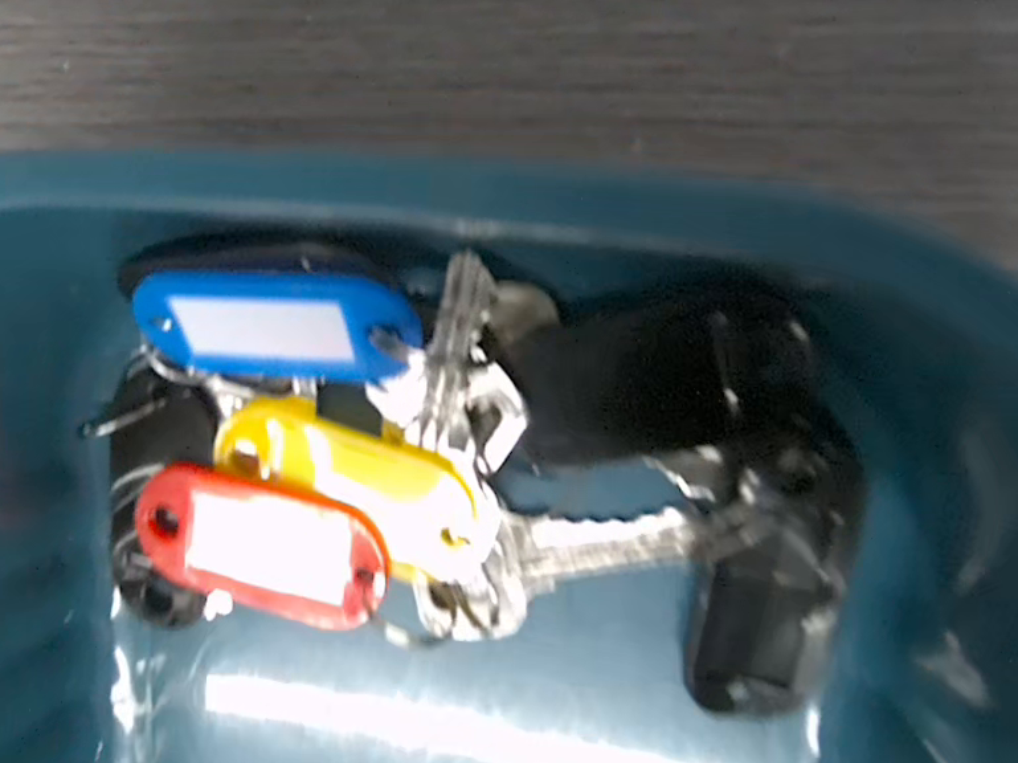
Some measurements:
Would the robot find the red-tagged key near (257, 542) narrow enough for its fingers, which open to 10 mm?
=> no
Picture the camera frozen in place: which way must the red-tagged key move to reach the horizontal centre of the image?
=> right
